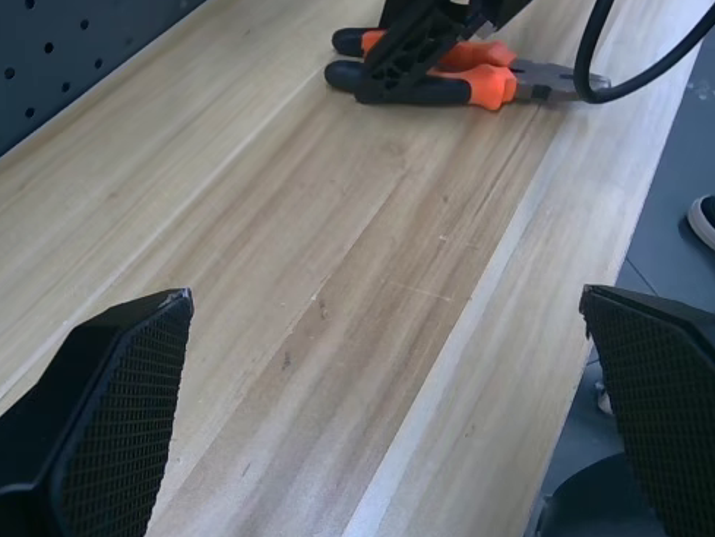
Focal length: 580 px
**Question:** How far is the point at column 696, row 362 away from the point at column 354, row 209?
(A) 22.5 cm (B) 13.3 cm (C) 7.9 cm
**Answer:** (A)

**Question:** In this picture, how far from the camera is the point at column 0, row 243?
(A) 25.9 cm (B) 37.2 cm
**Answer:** (A)

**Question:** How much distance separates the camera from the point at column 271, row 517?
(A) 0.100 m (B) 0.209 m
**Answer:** (B)

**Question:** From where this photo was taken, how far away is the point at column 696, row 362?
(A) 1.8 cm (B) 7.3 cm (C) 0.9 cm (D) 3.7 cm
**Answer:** (B)

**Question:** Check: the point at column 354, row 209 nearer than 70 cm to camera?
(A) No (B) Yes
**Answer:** (B)

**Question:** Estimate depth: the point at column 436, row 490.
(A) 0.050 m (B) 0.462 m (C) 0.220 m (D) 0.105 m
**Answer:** (C)

